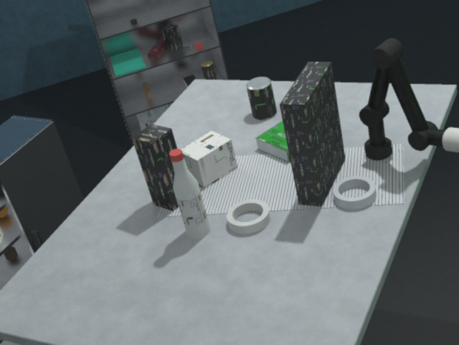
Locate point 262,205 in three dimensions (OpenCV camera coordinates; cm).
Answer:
(8.1, 8.1, 178.6)

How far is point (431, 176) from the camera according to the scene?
10.870 ft

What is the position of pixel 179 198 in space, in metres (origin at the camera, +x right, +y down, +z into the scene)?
(-0.117, 0.061, 1.716)

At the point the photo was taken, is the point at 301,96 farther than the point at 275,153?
No

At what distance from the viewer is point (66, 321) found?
5.331 ft

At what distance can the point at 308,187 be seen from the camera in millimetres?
1754

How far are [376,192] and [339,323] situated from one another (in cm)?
43.2

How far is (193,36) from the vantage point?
4049mm

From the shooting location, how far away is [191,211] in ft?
5.675

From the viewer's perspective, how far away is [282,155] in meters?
1.972

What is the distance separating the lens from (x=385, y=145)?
1872 millimetres

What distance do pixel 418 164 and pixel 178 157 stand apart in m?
0.615

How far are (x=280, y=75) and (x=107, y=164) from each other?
1207 mm

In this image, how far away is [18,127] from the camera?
2.861 metres

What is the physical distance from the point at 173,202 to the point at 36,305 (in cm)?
42.2

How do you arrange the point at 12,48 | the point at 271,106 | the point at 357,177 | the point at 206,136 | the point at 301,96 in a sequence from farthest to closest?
the point at 12,48
the point at 271,106
the point at 206,136
the point at 357,177
the point at 301,96

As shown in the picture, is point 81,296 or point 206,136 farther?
point 206,136

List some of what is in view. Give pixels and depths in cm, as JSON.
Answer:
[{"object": "bottle", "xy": [188, 198], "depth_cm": 170.9}]
